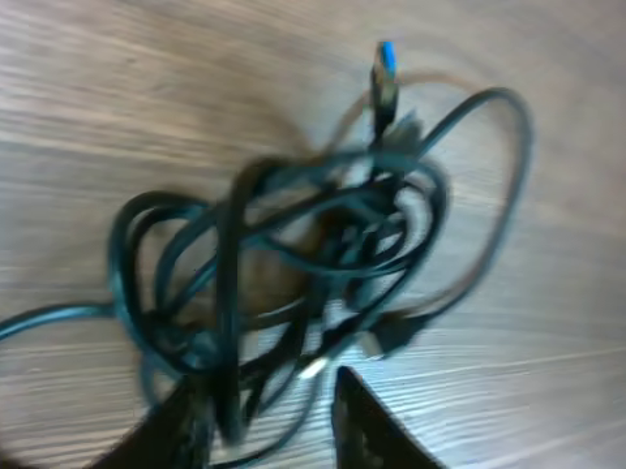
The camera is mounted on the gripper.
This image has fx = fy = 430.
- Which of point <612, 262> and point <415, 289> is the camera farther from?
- point <612, 262>
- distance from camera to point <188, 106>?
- about 16.0 centimetres
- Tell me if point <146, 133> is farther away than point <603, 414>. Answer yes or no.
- no
